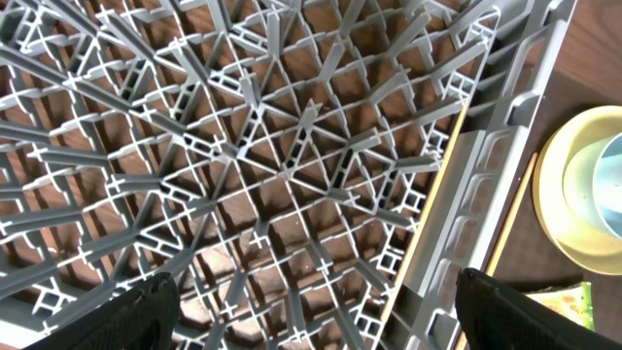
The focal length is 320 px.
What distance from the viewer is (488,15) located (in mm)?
338

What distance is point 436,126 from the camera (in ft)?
1.09

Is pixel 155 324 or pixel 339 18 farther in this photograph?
pixel 339 18

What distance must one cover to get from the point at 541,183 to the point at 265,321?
1.072 feet

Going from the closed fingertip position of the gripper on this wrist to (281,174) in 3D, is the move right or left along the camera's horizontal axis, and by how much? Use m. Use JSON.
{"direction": "left", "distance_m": 0.030}

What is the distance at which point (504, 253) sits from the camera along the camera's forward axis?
0.35 metres

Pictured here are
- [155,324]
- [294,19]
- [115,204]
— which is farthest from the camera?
[294,19]

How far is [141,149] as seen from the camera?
292mm

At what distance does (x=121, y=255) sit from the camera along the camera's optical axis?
11.47 inches

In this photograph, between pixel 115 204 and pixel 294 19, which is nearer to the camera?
pixel 115 204

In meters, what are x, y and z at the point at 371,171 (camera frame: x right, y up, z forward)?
(0.060, 0.004, 0.323)

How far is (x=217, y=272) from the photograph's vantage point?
1.017 feet

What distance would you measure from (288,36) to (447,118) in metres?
0.19

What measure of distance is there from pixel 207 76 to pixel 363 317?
279mm

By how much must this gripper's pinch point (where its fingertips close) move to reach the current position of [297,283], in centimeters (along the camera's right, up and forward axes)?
(-1.5, -7.5, 22.4)

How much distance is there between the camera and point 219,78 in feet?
0.99

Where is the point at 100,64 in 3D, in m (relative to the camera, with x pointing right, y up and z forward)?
(-0.199, 0.104, 0.292)

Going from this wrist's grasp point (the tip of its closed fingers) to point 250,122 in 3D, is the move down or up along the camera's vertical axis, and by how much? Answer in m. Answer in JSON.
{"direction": "up", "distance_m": 0.085}

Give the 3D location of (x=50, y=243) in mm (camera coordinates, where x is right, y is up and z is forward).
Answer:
(-245, -63, 291)

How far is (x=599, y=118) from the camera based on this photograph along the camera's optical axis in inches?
13.74

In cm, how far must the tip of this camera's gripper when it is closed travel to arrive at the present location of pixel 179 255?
22.2

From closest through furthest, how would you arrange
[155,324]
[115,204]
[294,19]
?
1. [155,324]
2. [115,204]
3. [294,19]

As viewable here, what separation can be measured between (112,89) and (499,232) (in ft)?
1.39

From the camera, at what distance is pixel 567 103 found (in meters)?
0.36

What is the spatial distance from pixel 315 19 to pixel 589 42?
1.069 feet
